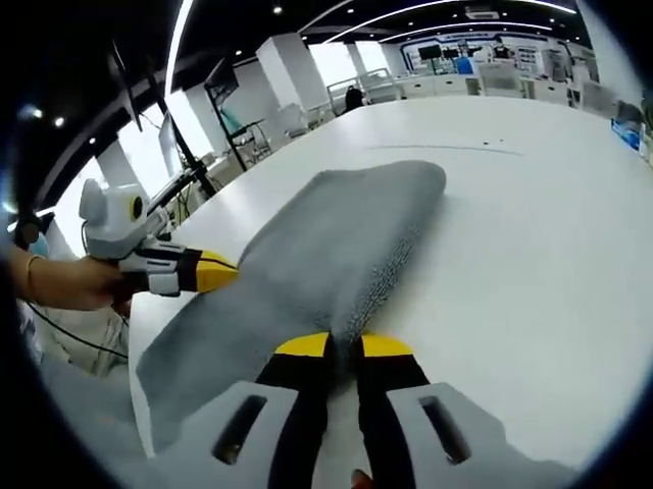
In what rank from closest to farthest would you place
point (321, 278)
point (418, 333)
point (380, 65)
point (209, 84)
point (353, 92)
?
point (418, 333), point (321, 278), point (209, 84), point (353, 92), point (380, 65)

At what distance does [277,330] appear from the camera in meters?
0.129

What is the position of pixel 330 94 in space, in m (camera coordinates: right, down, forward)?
(-0.105, -2.022, 2.544)

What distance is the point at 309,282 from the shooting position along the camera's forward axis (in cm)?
15.0

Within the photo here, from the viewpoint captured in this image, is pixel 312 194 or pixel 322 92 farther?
pixel 322 92

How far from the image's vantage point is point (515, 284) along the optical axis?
0.103 metres

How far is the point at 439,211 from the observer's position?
18.4 centimetres

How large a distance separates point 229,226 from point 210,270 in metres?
0.183

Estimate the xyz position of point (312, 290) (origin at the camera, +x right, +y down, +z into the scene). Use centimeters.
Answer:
(-1.7, 3.6, 14.3)

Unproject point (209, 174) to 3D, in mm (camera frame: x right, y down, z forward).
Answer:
(-1289, -639, 1833)

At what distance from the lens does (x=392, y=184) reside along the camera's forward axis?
192 millimetres

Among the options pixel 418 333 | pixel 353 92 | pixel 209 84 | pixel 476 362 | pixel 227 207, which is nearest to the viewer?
pixel 476 362

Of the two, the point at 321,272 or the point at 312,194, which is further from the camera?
the point at 312,194

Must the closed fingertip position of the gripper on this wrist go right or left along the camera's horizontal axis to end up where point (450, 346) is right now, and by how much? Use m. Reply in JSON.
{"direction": "right", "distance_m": 0.052}

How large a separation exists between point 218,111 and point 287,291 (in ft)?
6.483

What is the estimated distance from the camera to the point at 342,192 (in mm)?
226

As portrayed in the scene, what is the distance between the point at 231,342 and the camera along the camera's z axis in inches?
5.01

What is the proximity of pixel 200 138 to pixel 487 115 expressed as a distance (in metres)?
4.939

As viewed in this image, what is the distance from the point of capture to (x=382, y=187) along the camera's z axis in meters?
0.197

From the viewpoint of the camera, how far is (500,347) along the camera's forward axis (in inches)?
3.23

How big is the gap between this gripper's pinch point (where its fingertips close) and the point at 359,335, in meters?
0.019

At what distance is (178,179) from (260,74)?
5.133 meters

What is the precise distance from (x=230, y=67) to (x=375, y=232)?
191.5 cm

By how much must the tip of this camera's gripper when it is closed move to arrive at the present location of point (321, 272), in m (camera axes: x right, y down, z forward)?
(-0.022, -0.031, 0.024)

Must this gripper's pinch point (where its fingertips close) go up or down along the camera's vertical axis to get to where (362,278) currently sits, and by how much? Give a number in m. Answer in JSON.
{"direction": "up", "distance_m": 0.030}

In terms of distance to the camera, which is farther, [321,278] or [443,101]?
[443,101]

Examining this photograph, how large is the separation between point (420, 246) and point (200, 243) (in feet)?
1.235
